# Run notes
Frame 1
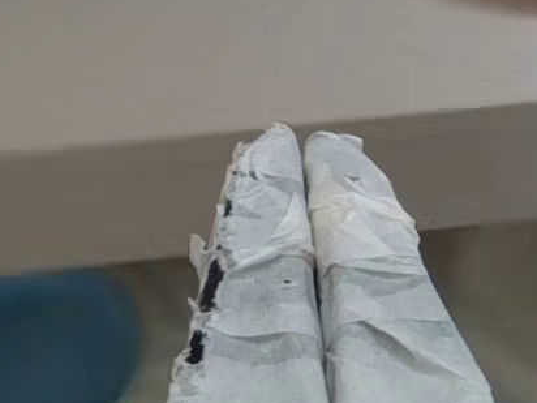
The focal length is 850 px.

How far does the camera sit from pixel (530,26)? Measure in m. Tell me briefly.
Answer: 0.43 meters.
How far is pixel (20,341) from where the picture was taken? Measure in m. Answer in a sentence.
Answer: The depth is 0.77 meters.
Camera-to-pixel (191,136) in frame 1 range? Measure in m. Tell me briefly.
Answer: Looks like 0.38 meters.
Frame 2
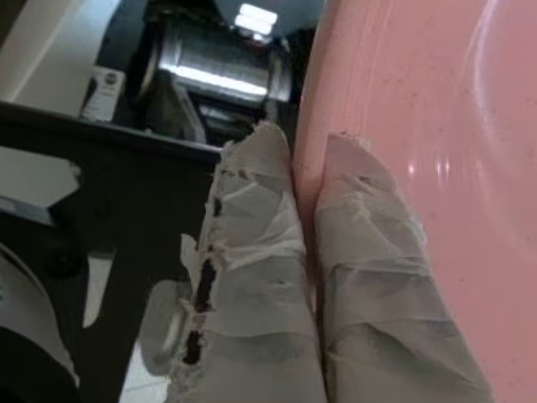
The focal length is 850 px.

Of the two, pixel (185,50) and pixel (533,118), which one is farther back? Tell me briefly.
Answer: Farther: pixel (185,50)
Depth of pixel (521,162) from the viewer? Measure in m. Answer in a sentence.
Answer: The camera is 0.17 meters from pixel (521,162).
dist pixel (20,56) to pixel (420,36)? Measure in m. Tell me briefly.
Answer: Around 0.78 meters, point to point.
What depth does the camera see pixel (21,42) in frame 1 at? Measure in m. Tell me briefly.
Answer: 0.43 meters.
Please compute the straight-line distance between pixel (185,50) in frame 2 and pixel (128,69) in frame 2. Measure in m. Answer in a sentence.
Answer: It comes to 0.07 meters.
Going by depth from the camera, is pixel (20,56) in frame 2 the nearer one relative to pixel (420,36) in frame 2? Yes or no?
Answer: No.
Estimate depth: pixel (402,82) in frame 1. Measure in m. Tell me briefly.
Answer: 0.41 meters or so.
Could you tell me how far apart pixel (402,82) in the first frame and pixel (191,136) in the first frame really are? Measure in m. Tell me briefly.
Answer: About 0.10 meters.
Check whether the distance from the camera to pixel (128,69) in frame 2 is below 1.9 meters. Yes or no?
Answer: Yes.
